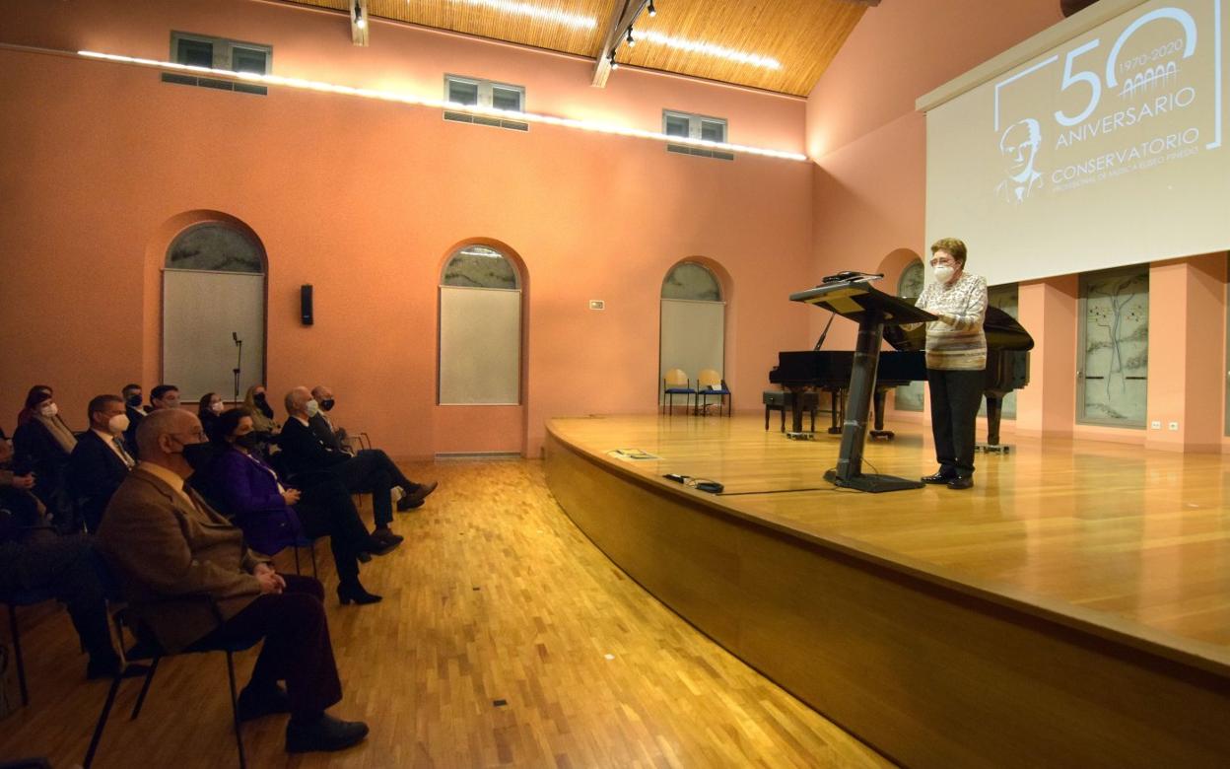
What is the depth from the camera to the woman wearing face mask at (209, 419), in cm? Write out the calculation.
Opposite edges: (219, 395), (203, 431)
Physical size across the view ≈ 31.5 cm
Size in pixels = √((219 − 203)² + (431 − 395)²) = 39 px
Focal length ≈ 660 px
Distance from the camera = focal length × physical size / size in pixels = 660 × 31.5 / 39 = 533.1 cm
